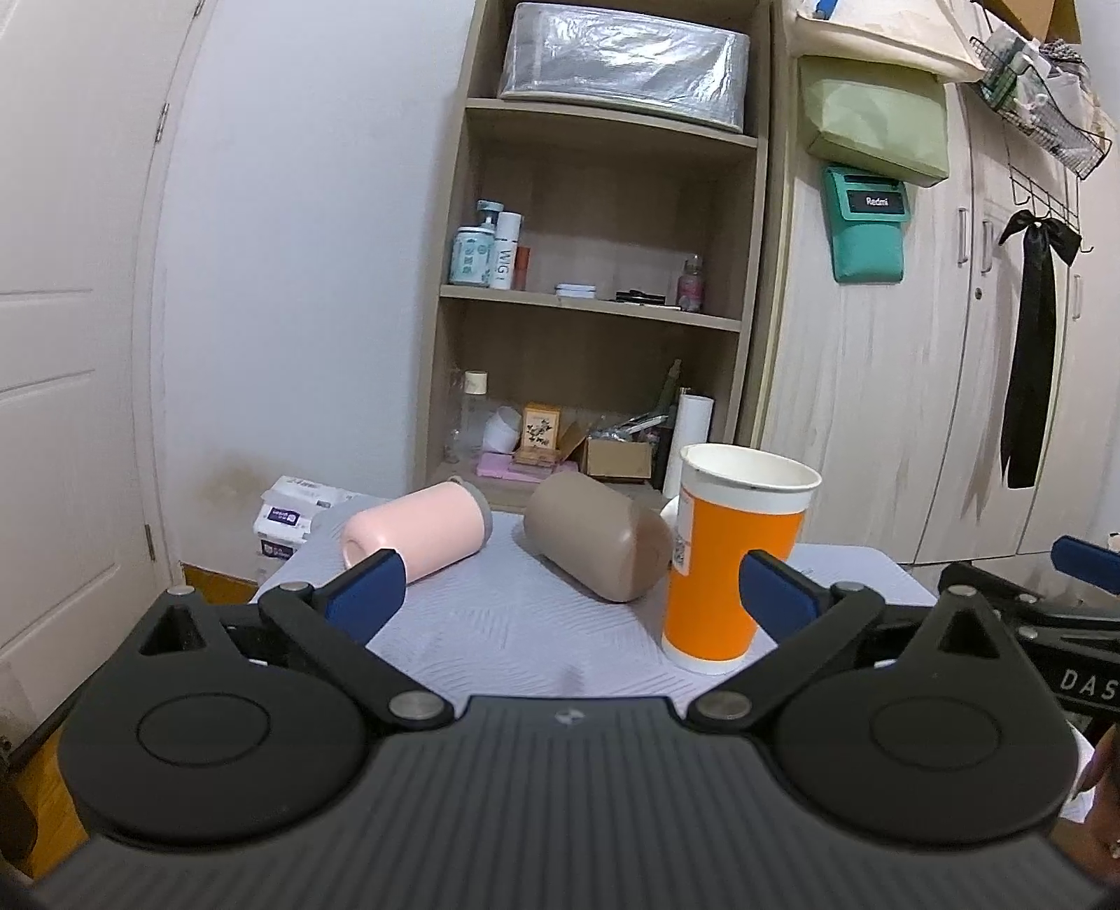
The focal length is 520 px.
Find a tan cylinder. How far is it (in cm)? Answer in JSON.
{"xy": [608, 542], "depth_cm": 36.2}
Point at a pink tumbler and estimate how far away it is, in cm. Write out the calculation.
Pixel: (437, 526)
Edges: (402, 497), (431, 573)
Span in pixels = √((431 − 402)² + (573 − 497)²) = 81 px
Real span ≈ 6.0 cm
Distance from the camera = focal length × real span ÷ span in pixels = 520 × 6.0 ÷ 81 = 38.5 cm
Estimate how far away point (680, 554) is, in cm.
30.1
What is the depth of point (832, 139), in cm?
56.3
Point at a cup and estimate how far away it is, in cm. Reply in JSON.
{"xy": [740, 500], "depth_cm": 26.8}
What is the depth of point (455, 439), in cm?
94.3
